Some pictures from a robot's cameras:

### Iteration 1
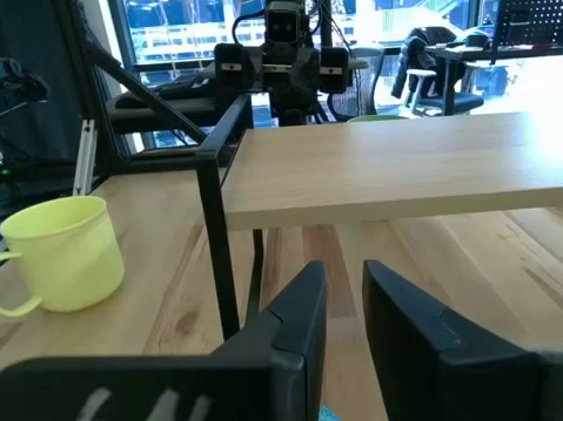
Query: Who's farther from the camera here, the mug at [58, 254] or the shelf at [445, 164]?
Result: mug
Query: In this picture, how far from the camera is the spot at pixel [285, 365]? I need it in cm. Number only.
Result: 4
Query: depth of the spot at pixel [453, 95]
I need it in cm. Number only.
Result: 290
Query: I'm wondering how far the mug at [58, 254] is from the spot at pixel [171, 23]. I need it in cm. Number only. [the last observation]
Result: 377

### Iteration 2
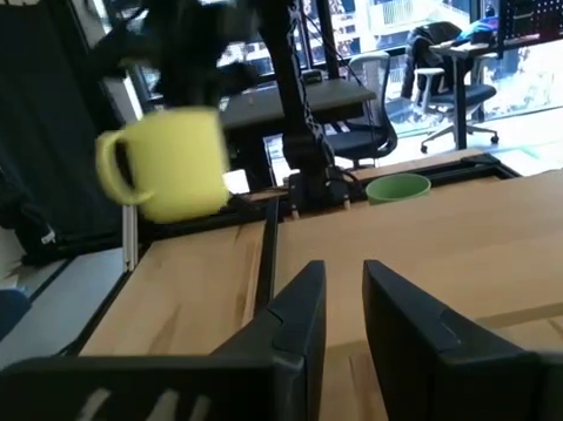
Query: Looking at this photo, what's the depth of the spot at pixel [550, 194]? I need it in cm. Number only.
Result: 36
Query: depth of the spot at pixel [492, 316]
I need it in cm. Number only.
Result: 24

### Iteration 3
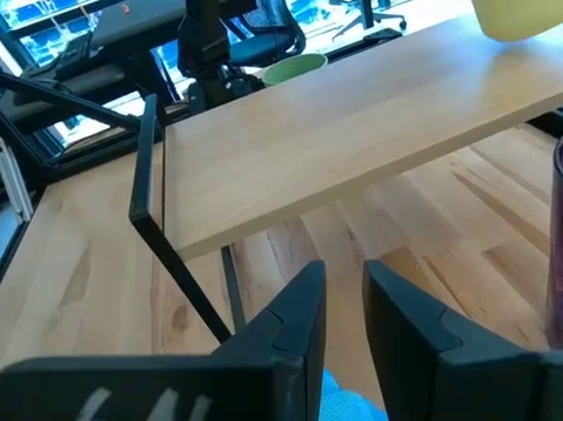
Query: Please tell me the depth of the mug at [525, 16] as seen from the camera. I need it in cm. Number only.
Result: 25
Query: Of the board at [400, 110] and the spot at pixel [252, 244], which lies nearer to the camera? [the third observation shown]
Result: board at [400, 110]
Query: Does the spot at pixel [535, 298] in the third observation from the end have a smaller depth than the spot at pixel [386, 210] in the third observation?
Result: yes

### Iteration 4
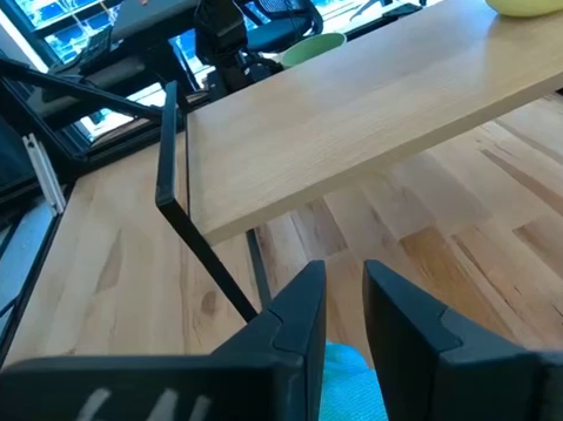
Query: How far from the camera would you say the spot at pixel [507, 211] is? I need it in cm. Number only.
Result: 34
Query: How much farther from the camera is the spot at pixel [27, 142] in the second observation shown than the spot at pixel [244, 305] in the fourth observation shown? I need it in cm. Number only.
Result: 271
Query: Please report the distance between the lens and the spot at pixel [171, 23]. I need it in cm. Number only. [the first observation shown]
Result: 358
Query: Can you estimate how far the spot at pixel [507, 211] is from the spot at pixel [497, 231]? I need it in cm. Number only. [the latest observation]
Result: 3
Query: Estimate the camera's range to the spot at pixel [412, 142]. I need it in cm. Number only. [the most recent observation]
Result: 23
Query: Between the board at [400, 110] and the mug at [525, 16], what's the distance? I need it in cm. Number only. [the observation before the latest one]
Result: 11
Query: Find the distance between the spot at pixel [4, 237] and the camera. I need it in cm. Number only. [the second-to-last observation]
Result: 64
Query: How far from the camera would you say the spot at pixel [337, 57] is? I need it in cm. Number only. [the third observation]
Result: 77
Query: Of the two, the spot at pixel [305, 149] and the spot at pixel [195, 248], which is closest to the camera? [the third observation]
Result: spot at pixel [195, 248]
